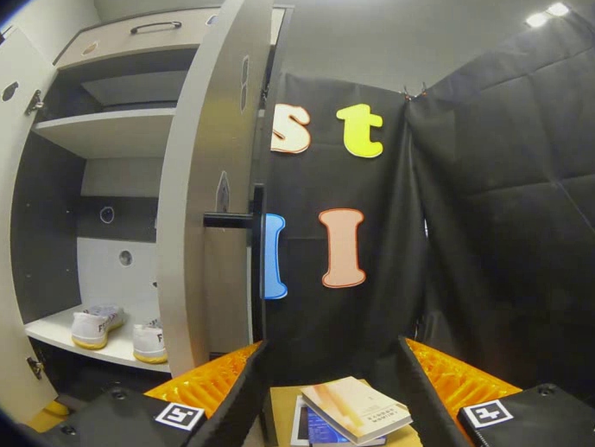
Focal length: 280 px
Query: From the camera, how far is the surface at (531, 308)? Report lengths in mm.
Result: 465 mm
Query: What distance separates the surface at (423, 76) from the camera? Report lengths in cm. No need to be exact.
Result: 112 cm
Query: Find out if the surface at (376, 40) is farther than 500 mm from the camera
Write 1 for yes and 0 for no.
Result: 1
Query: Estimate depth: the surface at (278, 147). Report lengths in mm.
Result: 983 mm
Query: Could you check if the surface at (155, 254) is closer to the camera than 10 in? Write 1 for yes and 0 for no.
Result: 0
